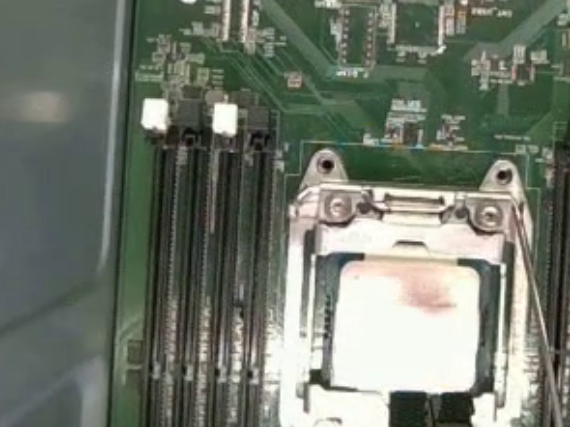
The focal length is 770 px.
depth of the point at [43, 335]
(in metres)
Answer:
0.206
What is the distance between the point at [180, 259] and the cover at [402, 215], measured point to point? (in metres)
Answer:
0.070
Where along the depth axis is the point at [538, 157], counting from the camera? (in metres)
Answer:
0.233
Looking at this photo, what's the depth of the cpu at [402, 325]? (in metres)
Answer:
0.235
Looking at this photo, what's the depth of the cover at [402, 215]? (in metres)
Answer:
0.234
